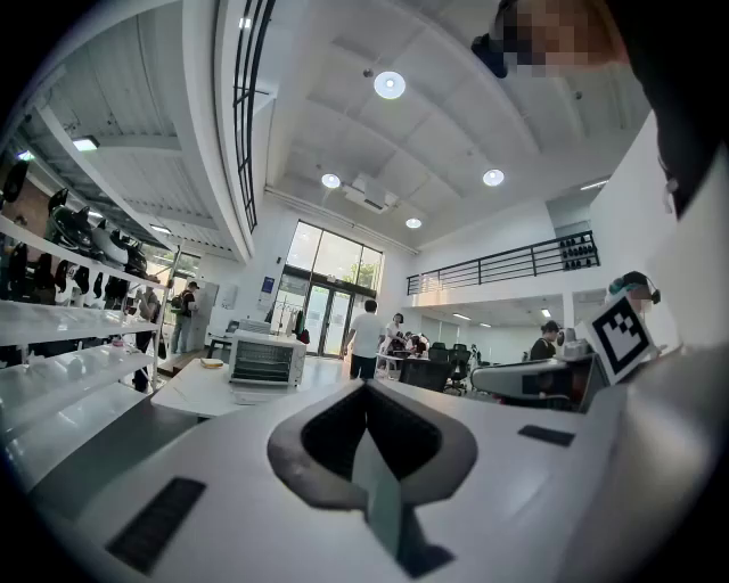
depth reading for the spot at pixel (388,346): 350 cm.
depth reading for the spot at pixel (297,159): 432 cm.
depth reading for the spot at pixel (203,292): 349 cm.
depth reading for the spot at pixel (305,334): 484 cm.
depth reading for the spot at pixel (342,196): 551 cm.
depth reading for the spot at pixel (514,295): 348 cm.
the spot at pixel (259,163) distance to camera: 321 cm.
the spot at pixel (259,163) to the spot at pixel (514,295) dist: 707 cm.
